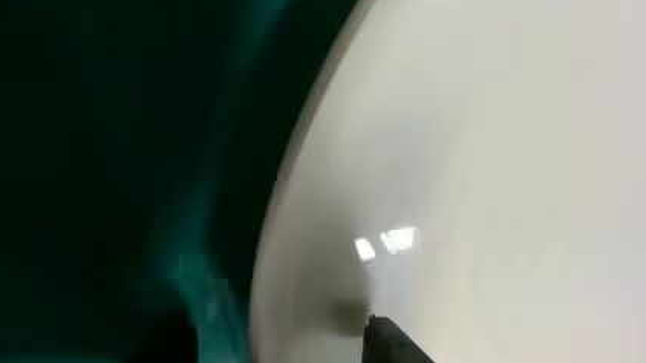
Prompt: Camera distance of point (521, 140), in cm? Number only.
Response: 10.0

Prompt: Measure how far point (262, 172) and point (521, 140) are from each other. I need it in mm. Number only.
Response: 52

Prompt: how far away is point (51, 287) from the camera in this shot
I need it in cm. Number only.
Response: 8.1

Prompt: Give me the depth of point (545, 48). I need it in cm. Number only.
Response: 9.3

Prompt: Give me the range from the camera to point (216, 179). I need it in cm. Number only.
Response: 8.3

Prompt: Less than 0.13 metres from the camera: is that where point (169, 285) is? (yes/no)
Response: yes

